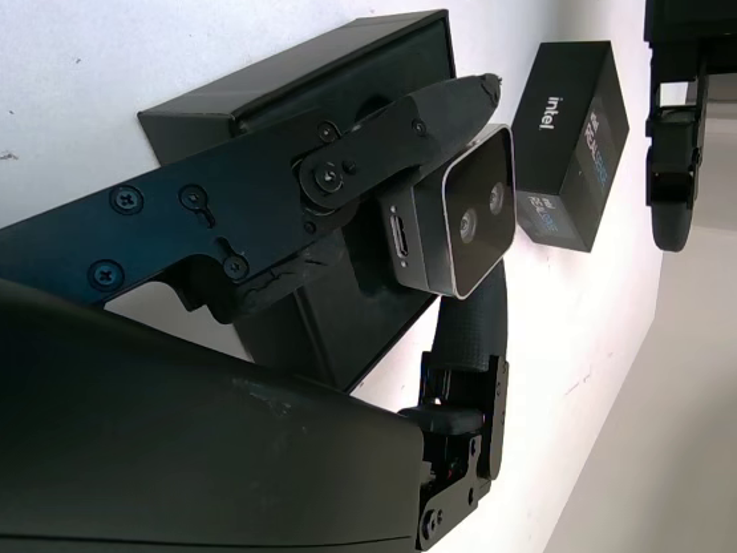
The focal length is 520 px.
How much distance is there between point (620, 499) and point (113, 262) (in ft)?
3.468

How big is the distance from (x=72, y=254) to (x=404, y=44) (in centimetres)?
10.8

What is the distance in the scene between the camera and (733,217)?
1245 millimetres

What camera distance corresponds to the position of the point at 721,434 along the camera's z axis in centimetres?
95.5

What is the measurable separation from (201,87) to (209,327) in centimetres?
6.9

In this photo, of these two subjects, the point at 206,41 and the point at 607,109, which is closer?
the point at 206,41

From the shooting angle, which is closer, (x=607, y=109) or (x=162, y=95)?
(x=162, y=95)

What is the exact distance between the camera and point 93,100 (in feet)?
0.401

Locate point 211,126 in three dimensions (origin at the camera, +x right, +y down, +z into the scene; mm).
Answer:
(-33, -31, 112)

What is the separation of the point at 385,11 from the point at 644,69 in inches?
15.60

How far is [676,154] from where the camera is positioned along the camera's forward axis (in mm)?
247

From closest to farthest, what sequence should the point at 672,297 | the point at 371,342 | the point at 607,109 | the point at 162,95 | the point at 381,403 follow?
1. the point at 162,95
2. the point at 371,342
3. the point at 381,403
4. the point at 607,109
5. the point at 672,297

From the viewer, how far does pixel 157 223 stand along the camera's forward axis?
73 millimetres

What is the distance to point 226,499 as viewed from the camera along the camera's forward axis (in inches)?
2.50

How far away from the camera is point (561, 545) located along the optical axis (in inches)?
33.12

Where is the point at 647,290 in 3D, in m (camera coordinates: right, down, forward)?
(0.416, 0.021, 0.759)

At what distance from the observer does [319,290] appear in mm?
136

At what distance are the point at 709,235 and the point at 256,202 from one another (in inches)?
55.77

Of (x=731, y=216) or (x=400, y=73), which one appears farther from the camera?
(x=731, y=216)

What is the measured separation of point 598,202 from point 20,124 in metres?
0.299

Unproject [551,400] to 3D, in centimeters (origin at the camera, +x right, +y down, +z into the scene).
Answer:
(17.5, 11.9, 48.8)

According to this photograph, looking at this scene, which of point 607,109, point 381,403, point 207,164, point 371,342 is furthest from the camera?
point 607,109

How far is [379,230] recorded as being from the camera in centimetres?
14.7
